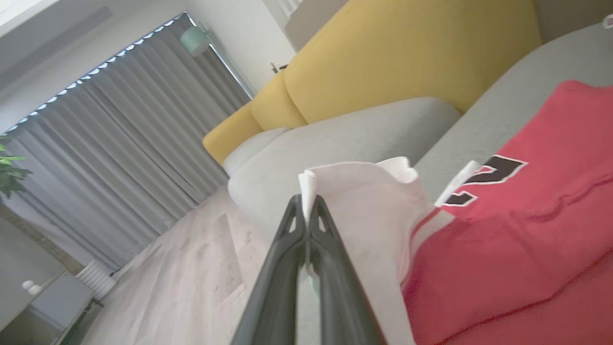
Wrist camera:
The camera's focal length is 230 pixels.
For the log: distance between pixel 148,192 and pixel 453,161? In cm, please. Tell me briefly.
The actual distance between pixel 148,192 and pixel 453,161 is close to 360.2 cm.
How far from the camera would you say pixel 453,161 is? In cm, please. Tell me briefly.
From the lens, pixel 453,161 is about 30.2 cm away.
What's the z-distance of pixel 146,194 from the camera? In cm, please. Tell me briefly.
Along the camera's viewing axis, pixel 146,194 is 306.2 cm out.
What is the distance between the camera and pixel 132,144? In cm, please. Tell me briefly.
The z-distance from the camera to pixel 132,144 is 292.6 cm.
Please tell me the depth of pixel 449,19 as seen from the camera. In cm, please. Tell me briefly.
From the viewpoint of this photo, pixel 449,19 is 50.5 cm away.
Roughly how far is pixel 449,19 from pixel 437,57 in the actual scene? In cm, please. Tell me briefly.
The estimated distance from pixel 437,57 to pixel 449,19 is 8.8 cm.
